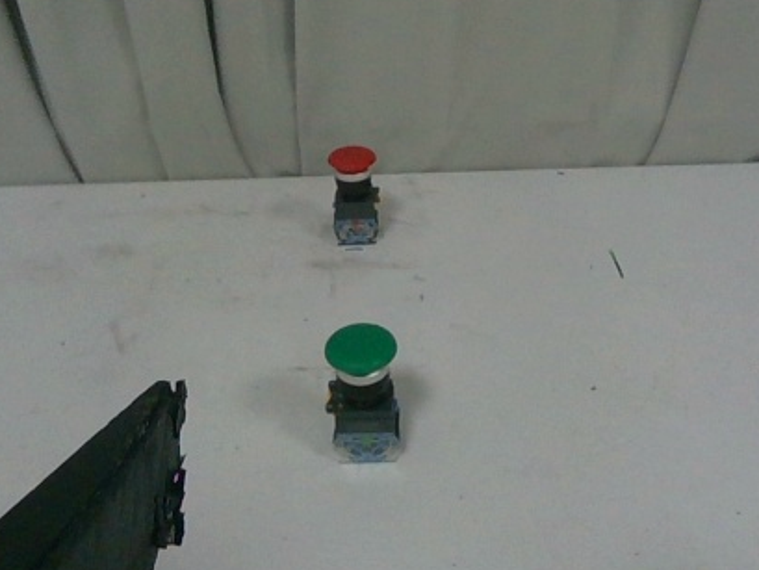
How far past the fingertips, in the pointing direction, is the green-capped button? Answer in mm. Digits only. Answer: 224
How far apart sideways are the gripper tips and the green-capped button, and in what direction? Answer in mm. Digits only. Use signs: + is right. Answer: -25
